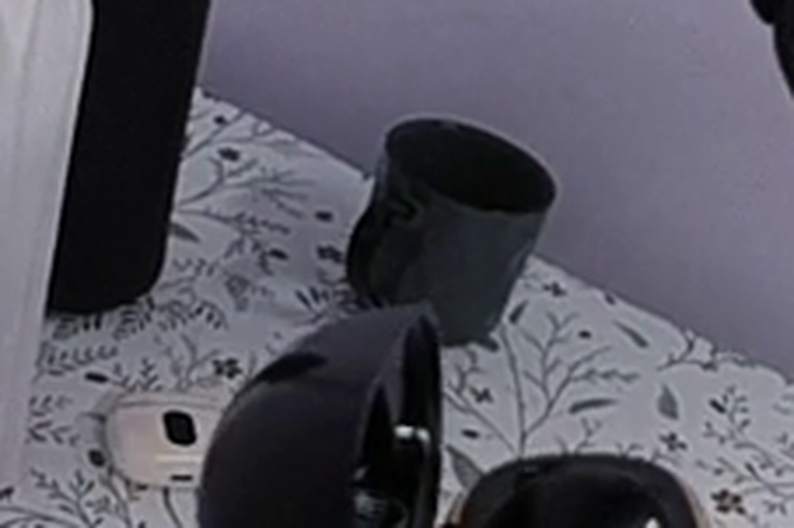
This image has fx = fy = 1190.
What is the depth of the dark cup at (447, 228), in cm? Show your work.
Actual span ~ 8.5 cm
Edges: (368, 197), (528, 261)
Span in the image = sqrt((528 - 368)**2 + (261 - 197)**2) = 172 px
Distance = focal length * actual span / span in the image = 1190 * 8.5 / 172 = 58.8 cm
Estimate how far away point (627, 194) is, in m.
0.746
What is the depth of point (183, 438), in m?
0.442
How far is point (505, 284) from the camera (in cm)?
59.7
